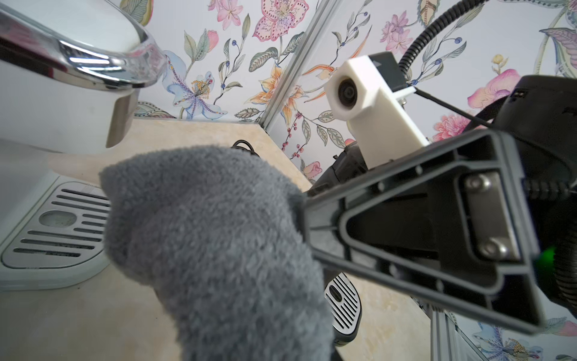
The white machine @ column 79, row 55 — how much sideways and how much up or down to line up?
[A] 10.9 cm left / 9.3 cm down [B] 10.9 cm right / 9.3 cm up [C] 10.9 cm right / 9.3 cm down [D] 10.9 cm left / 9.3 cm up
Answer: [D] 10.9 cm left / 9.3 cm up
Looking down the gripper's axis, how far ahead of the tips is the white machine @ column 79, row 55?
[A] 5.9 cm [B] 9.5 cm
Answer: [A] 5.9 cm
